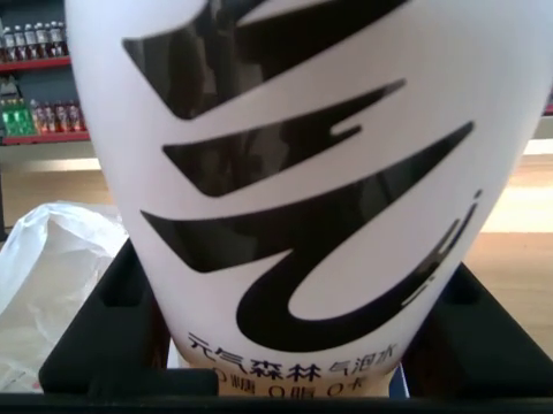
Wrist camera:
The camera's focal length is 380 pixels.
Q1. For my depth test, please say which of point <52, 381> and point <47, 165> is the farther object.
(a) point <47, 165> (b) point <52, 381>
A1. a

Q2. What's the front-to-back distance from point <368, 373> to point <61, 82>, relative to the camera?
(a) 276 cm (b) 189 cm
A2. b

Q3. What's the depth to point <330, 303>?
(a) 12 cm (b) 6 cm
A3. b

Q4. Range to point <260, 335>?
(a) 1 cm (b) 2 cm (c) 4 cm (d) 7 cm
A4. d

